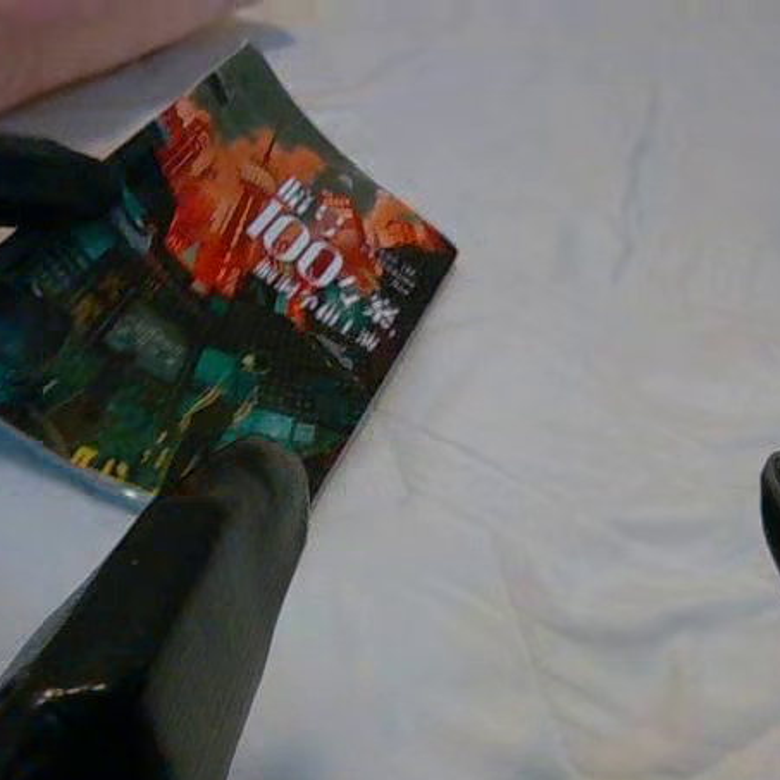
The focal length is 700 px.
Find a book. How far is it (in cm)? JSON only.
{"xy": [255, 284], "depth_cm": 29.8}
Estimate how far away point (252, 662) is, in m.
0.083
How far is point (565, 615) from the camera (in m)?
0.267
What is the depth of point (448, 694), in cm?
24.2
